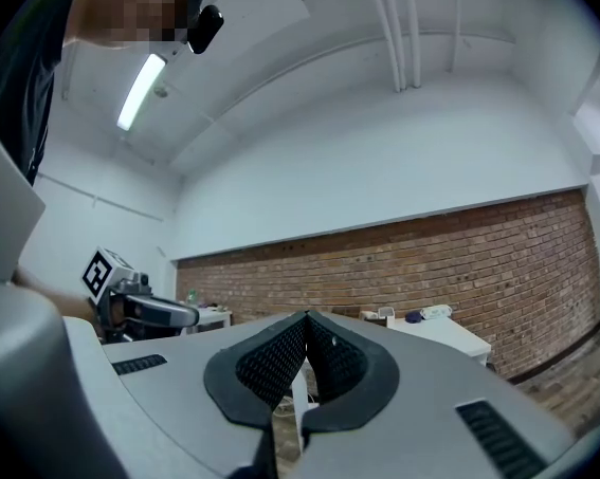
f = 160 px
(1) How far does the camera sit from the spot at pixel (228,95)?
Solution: around 1.449 metres
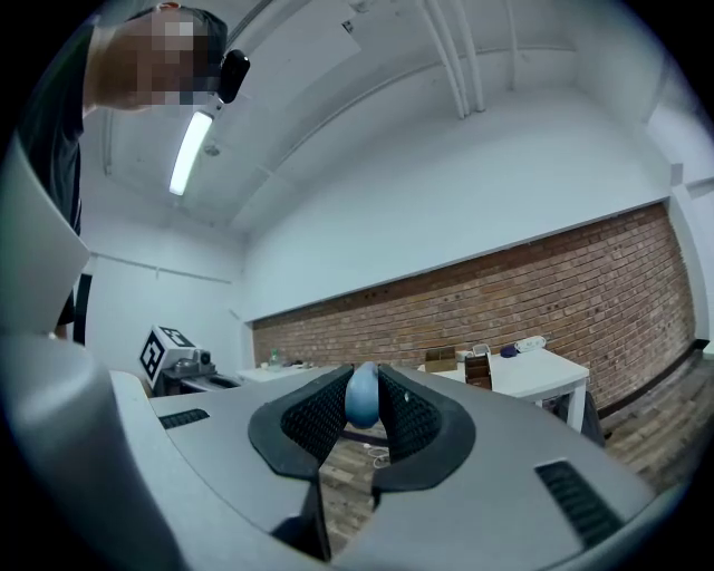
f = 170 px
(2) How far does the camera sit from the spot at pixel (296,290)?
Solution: around 1.807 metres
